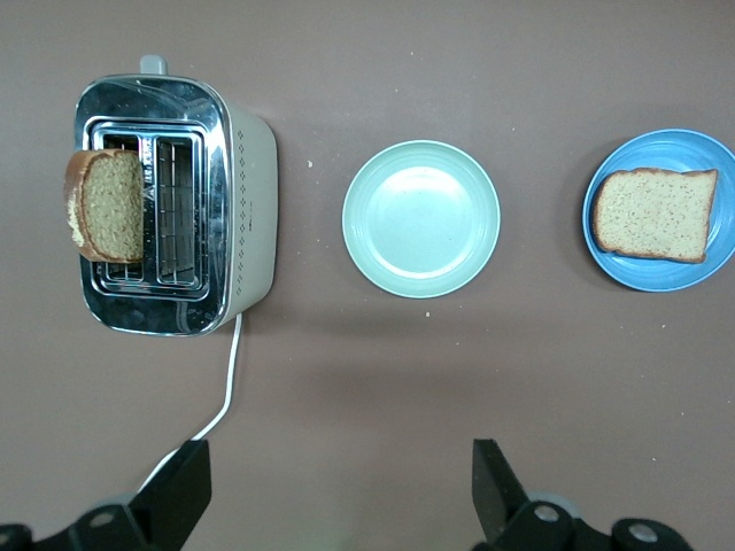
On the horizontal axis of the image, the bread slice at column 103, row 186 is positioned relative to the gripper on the left.
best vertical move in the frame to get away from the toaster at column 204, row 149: down
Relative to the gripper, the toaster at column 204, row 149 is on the left.
